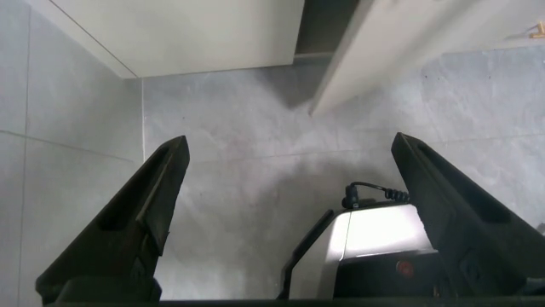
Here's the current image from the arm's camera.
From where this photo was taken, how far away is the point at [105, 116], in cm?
61.0 centimetres

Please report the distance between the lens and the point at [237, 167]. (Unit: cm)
78.3 centimetres

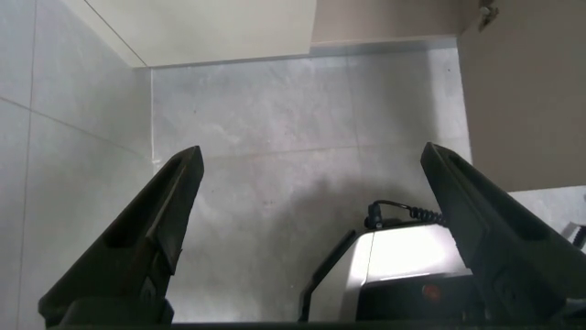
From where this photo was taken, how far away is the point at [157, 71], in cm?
81.6 centimetres

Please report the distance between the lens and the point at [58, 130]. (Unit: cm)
46.5 centimetres

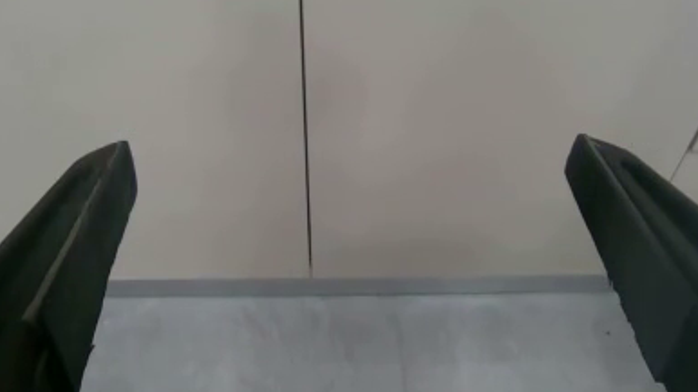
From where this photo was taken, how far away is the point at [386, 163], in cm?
62.0 centimetres

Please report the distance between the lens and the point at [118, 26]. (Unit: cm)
48.7 centimetres

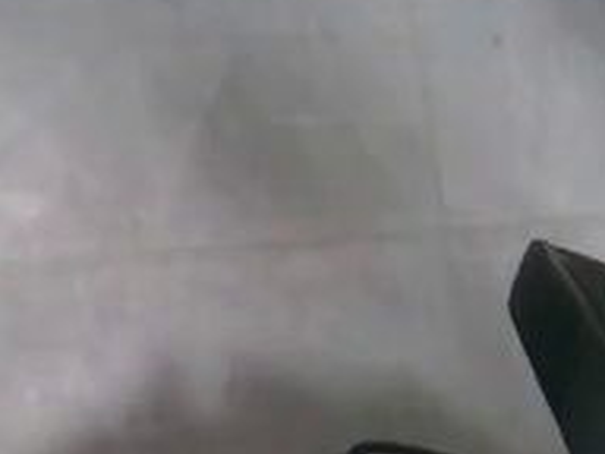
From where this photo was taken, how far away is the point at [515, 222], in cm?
88.6 centimetres

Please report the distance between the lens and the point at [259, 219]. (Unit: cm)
83.7 centimetres

